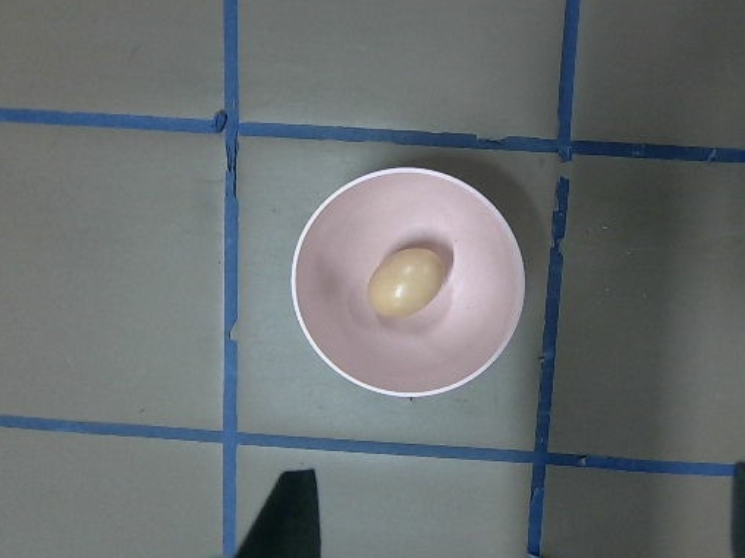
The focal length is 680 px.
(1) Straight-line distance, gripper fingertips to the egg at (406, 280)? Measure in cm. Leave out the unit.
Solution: 31
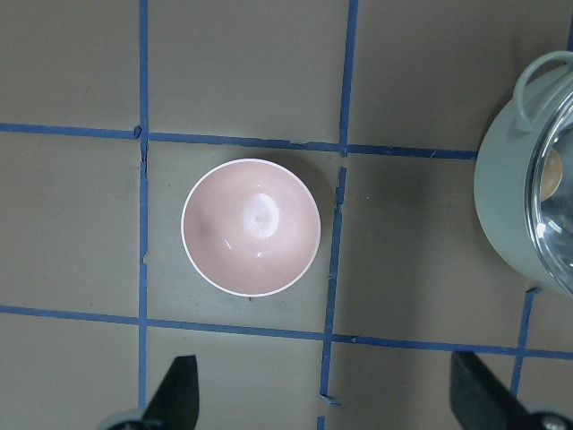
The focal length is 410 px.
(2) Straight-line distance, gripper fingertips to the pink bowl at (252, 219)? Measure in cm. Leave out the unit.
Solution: 35
